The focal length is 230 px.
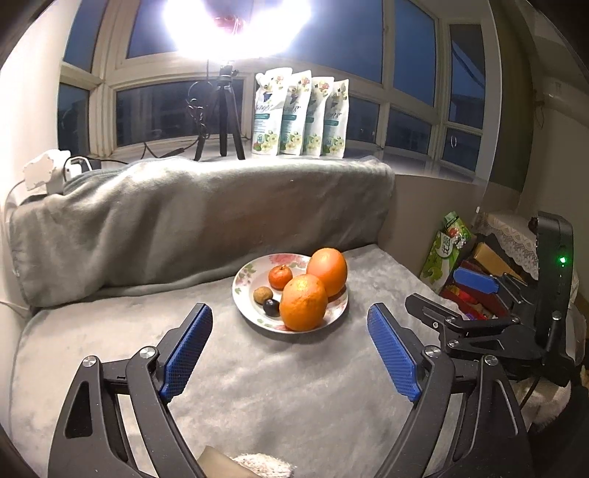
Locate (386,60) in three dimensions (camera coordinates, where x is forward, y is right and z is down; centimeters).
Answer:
(102.5, 63.4, -121.4)

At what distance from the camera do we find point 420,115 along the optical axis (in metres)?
1.330

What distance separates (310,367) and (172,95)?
1.134 metres

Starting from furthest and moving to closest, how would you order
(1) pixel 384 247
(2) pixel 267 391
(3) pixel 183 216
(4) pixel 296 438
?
(1) pixel 384 247, (3) pixel 183 216, (2) pixel 267 391, (4) pixel 296 438

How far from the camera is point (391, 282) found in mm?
407

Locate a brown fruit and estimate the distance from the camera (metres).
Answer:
(263, 295), 0.334 metres

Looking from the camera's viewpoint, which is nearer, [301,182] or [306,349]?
[306,349]

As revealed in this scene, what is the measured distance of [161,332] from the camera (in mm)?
270

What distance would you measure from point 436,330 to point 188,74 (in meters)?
1.146

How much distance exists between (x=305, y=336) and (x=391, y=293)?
19.0cm

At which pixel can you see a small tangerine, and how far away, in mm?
(281,276), 362 mm

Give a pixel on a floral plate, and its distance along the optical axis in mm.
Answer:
(246, 274), 366 mm

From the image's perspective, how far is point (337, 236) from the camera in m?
0.475

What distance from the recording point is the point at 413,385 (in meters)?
0.063

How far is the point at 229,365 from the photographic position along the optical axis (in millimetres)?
246

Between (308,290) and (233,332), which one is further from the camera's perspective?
(233,332)

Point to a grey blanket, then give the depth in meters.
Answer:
[206, 220], 0.329 meters

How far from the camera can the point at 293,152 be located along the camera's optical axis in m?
0.533

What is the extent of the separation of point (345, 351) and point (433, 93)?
2064mm

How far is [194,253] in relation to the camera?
13.89 inches

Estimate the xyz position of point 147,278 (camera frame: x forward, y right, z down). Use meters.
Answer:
(0.340, -0.253, 0.060)

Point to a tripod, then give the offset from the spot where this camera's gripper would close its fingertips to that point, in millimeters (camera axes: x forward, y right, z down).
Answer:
(224,113), offset (246, -128, -290)
